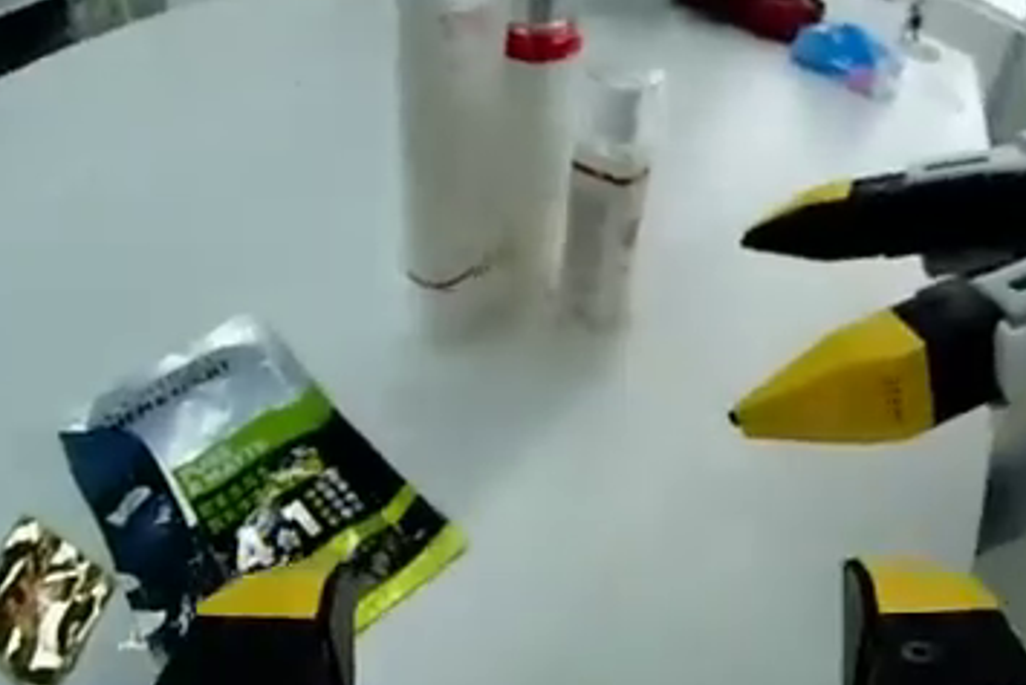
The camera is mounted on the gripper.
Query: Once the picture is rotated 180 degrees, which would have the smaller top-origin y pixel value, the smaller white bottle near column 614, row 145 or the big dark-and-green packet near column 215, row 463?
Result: the big dark-and-green packet
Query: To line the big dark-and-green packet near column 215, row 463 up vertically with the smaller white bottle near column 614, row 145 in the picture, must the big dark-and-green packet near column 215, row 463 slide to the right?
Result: yes
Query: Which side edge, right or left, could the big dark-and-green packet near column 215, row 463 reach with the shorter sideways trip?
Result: left
